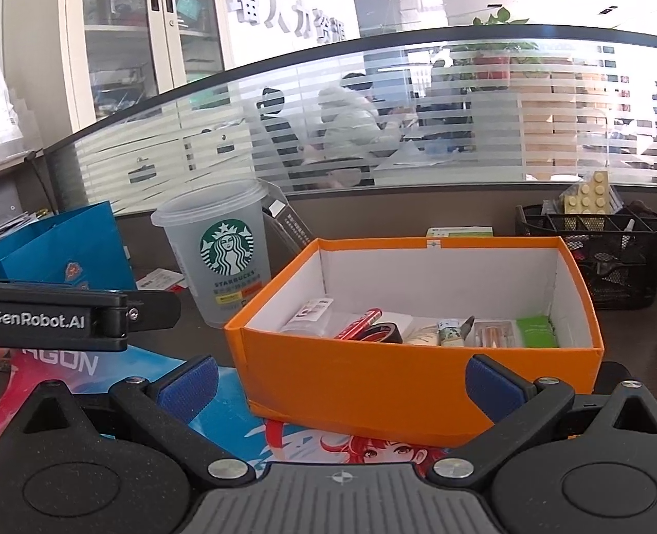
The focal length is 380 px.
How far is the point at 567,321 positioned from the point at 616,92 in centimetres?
33.0

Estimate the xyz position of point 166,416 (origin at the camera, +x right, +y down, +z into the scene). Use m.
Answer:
(-0.034, 0.031, 0.071)

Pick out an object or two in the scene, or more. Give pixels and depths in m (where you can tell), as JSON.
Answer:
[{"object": "black mesh organizer", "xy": [601, 248]}, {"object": "green packet", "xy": [536, 331], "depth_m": 0.359}, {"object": "small green-labelled bottle", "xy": [449, 331], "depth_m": 0.354}]

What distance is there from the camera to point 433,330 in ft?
1.242

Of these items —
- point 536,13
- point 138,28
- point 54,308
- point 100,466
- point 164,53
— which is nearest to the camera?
point 100,466

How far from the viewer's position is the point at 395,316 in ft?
1.429

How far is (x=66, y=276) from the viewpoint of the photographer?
19.48 inches

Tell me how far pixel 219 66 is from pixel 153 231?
36.53 inches

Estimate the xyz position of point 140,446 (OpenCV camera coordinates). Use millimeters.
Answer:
(-34, 32, 58)

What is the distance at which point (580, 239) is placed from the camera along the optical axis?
0.375 metres

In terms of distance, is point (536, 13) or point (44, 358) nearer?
point (44, 358)

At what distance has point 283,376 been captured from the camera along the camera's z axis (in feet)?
0.981

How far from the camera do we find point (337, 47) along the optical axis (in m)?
0.480

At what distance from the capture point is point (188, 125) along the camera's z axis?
62.1 centimetres

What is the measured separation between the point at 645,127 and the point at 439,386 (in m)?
0.468

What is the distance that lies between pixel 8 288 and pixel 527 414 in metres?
0.148

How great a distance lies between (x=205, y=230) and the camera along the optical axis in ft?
1.458

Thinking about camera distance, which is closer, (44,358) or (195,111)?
(44,358)
